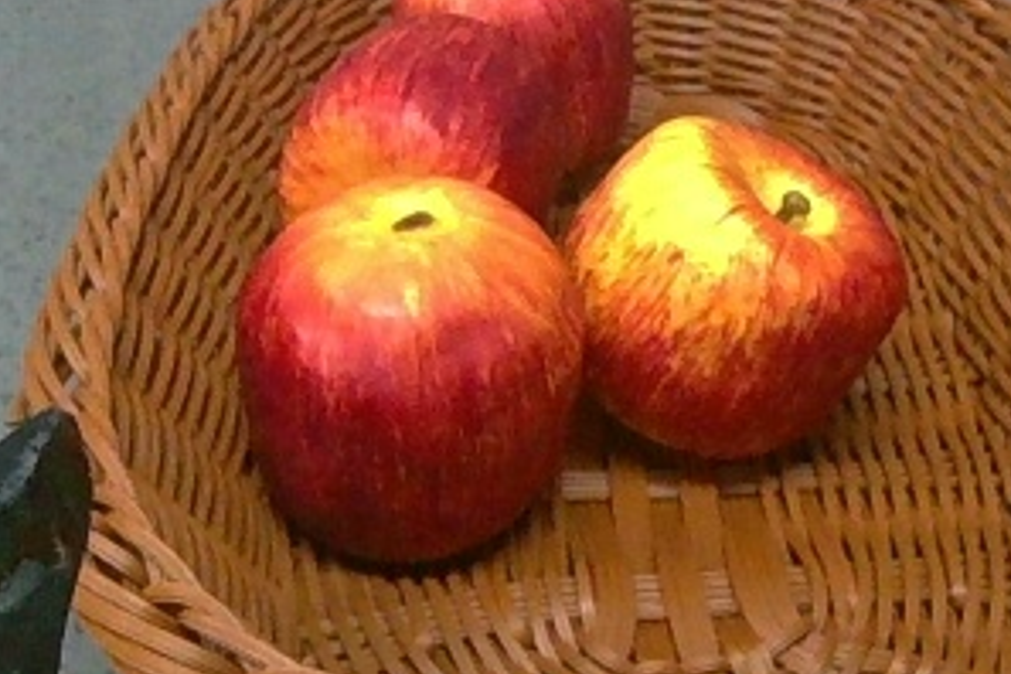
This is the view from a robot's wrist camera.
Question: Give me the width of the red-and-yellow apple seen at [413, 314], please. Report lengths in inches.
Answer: roughly 2.4 in

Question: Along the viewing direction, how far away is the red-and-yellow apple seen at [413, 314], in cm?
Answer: roughly 23.8 cm

